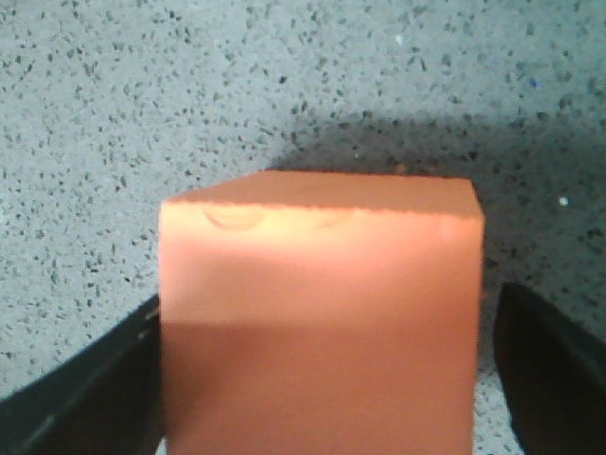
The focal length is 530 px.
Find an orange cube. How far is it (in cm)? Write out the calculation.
Position in the image: (319, 315)
Edge pixels: (161, 312), (479, 312)
Apparent span = 479 - 161 = 318 px
Real span ≈ 5.8 cm
Depth = focal length * real span / apparent span = 530 * 5.8 / 318 = 9.7 cm
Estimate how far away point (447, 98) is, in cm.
14.6
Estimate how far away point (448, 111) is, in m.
0.15
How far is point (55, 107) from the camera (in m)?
0.17
